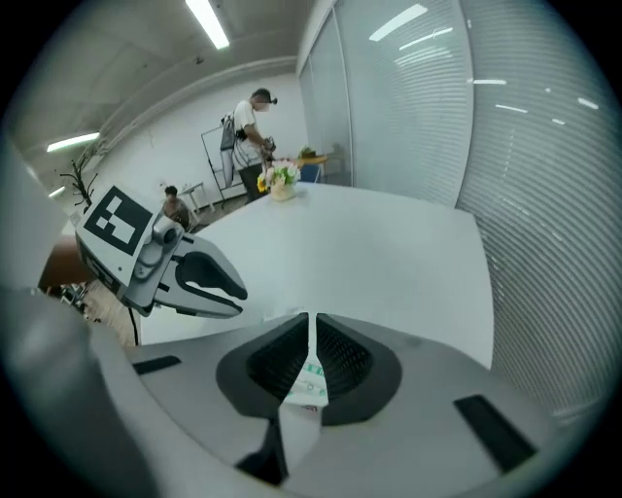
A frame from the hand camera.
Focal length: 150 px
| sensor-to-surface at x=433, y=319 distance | 20.2 centimeters |
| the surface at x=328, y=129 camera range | 179.8 centimeters |
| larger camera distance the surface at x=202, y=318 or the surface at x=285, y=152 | the surface at x=285, y=152 |
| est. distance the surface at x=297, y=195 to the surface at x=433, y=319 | 74.2 centimeters |
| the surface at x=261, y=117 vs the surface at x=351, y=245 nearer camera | the surface at x=351, y=245 |
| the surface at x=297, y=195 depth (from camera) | 75.7 centimeters |
